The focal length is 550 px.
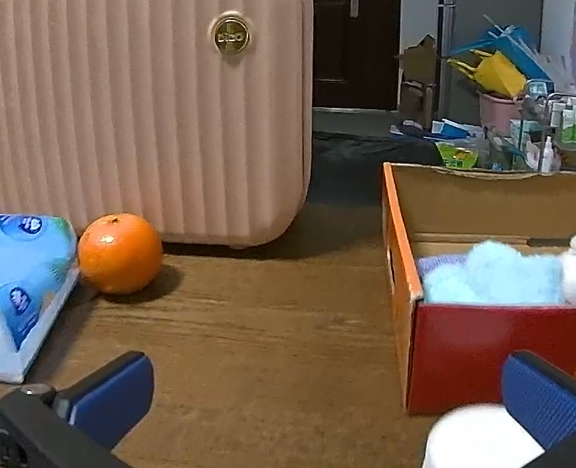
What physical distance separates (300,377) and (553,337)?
0.467 feet

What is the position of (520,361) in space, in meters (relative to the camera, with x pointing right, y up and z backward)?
(0.058, -0.032, -0.127)

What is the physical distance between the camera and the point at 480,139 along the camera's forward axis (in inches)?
103.48

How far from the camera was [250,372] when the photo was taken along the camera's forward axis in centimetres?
31.4

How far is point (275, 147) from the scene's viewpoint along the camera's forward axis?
1.339ft

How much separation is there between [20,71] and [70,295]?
7.45 inches

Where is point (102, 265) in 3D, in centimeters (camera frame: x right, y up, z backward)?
(-13.1, -2.3, -37.3)

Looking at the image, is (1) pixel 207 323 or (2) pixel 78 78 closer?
(1) pixel 207 323

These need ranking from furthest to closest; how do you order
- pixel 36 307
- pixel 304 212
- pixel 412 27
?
pixel 412 27 > pixel 304 212 > pixel 36 307

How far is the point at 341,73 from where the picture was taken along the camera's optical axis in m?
4.658

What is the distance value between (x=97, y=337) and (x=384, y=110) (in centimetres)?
462.0

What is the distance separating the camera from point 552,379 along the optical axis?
11.1 cm

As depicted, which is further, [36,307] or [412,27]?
[412,27]

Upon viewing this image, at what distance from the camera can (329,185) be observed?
124.4cm

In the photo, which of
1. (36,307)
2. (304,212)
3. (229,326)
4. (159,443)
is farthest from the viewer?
(304,212)

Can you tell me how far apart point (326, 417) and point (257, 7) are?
27.3cm

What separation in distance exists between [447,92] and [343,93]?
78.75 inches

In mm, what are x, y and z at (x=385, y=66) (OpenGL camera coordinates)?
(834, 1454, -4559)

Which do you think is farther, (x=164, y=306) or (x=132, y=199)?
(x=132, y=199)

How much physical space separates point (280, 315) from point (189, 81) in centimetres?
18.3

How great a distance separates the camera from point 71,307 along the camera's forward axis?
37.7 centimetres

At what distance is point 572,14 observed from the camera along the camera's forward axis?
210.8cm

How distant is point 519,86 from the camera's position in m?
2.327
